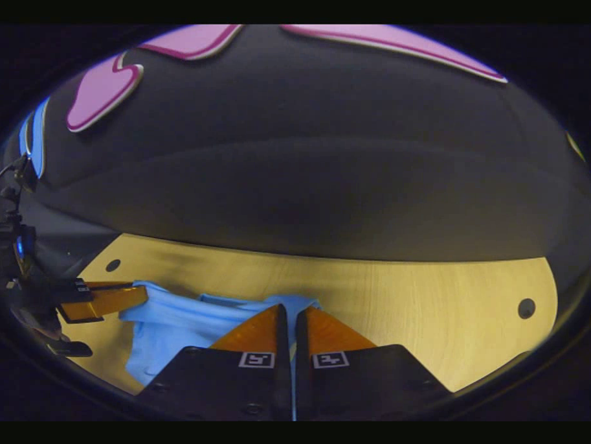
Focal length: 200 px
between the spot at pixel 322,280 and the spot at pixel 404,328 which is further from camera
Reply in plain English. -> My answer is the spot at pixel 322,280.
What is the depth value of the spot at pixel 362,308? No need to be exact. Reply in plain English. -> Approximately 23 cm.
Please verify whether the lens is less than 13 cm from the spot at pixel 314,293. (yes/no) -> No
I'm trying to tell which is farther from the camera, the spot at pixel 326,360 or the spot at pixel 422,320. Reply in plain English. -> I think the spot at pixel 422,320.
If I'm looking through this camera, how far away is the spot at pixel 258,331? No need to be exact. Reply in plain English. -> Maybe 10 cm.
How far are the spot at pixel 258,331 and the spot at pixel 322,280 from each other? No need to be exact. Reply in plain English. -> ~20 cm
